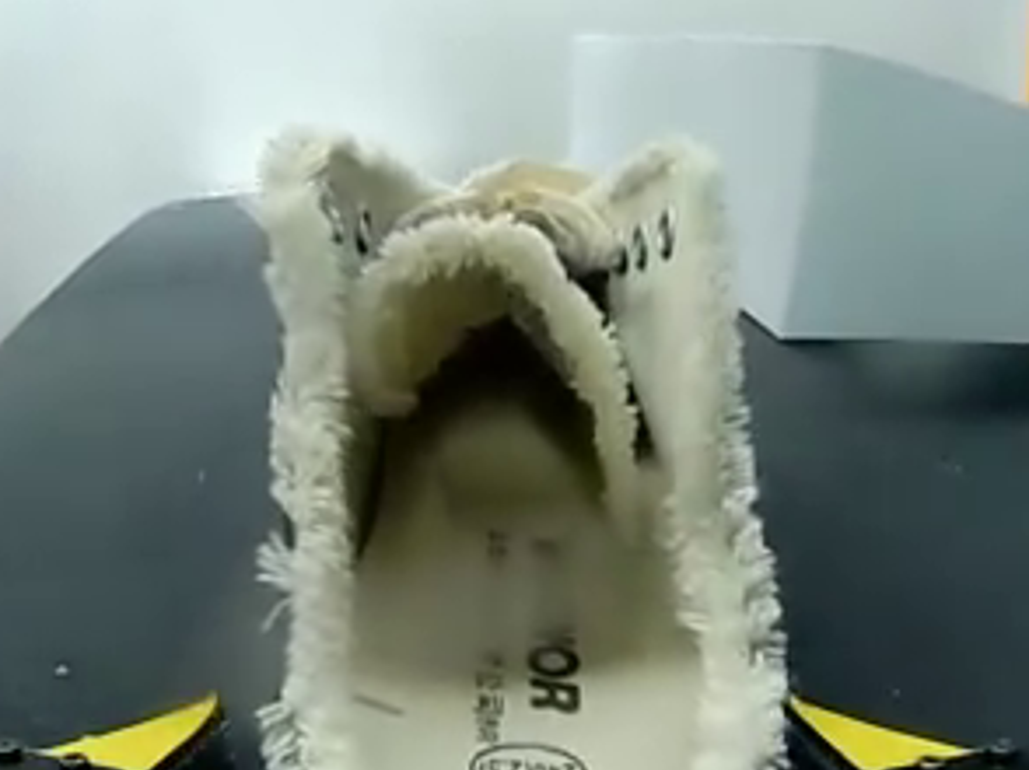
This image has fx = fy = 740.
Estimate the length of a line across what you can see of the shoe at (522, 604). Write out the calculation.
True size ≈ 6.7 cm
Endpoints: (280, 606), (777, 603)
Size in pixels = √((777 - 280)² + (606 - 603)²) = 497 px
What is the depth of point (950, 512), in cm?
21.0
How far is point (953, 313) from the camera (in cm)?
34.3
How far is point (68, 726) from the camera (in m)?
0.127
